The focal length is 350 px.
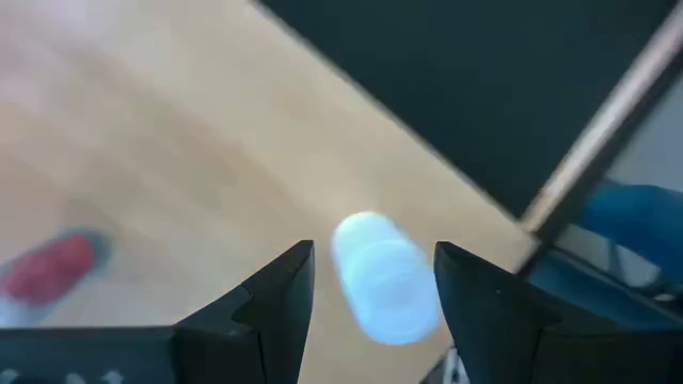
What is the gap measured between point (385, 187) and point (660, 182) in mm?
222

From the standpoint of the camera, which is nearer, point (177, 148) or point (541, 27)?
point (177, 148)

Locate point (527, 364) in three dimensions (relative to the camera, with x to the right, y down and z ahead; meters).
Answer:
(0.033, 0.030, 0.061)

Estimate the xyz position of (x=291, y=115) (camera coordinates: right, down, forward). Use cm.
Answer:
(-2.3, -3.5, 15.3)

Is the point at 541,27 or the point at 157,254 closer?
the point at 157,254

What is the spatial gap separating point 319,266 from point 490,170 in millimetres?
132

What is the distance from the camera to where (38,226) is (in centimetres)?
14.7

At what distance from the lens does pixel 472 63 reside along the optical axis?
0.208 m

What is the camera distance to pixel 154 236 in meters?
0.156

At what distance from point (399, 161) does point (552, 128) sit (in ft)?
0.421

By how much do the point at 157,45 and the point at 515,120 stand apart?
204mm

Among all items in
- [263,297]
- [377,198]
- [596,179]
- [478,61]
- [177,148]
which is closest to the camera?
[263,297]

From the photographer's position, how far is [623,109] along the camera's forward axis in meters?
0.228

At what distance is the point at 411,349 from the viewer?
0.193 m

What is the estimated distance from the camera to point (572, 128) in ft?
0.747

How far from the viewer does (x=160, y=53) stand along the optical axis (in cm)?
13.9

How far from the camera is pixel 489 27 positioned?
20.3 cm
